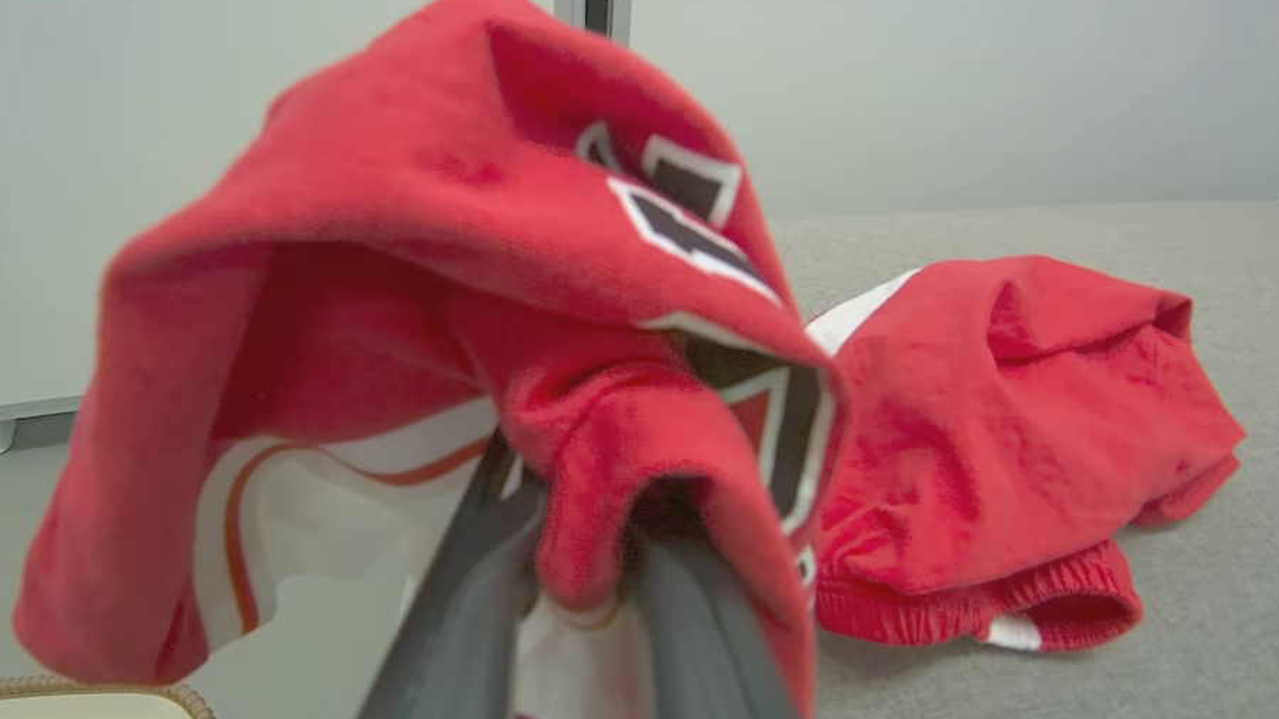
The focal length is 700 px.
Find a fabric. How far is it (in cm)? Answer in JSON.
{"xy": [1045, 431], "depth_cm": 22.0}
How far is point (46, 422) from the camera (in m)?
0.869
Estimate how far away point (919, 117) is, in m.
0.819
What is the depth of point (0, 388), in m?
0.763
